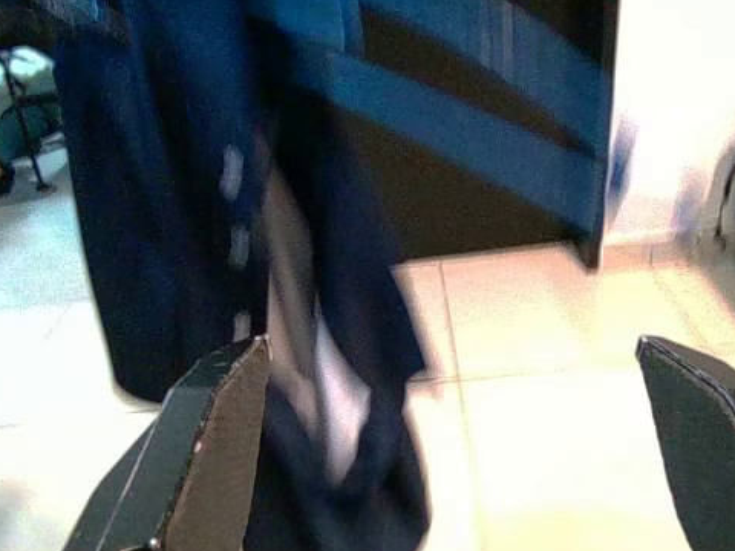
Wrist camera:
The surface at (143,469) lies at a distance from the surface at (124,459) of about 0.004 m.
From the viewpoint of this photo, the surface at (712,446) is 0.084 m away.
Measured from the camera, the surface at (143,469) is 0.077 m away.
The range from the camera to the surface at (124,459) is 0.079 m.
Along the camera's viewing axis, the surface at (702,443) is 0.087 m out.
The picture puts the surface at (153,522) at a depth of 0.070 m.
